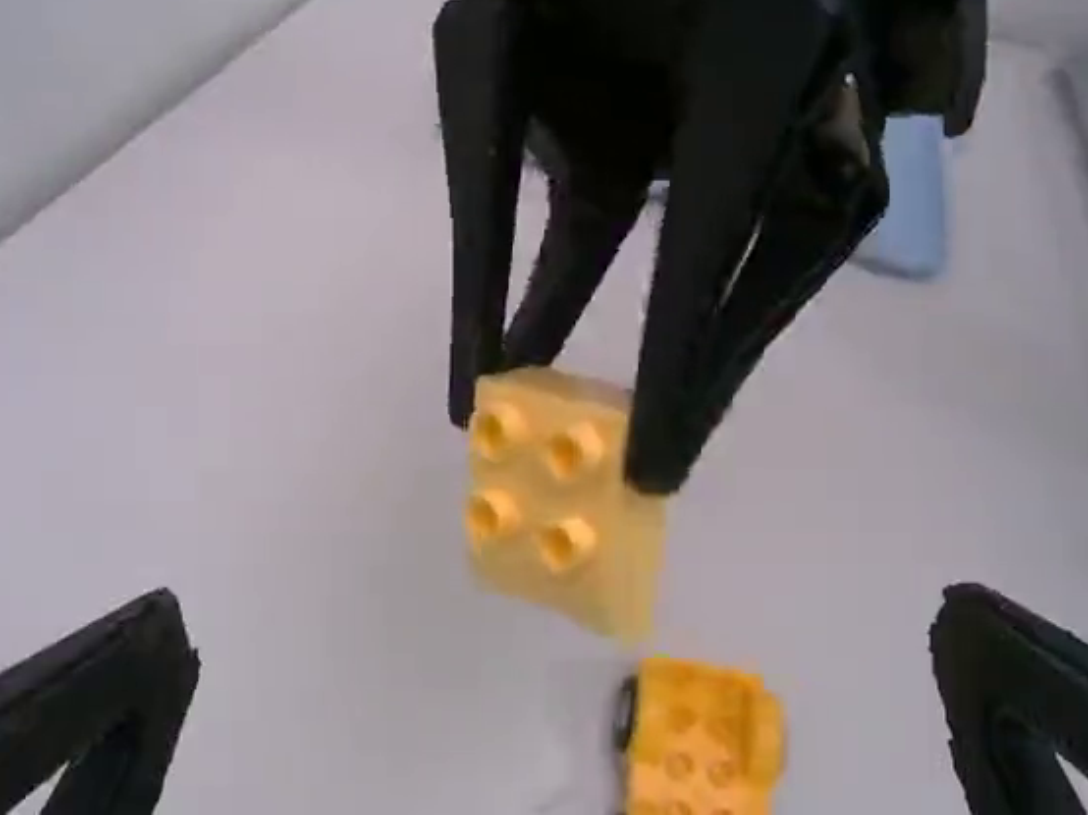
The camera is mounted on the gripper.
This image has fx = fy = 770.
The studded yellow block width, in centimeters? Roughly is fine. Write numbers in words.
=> four centimetres
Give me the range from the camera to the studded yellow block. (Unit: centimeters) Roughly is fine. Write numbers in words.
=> thirteen centimetres
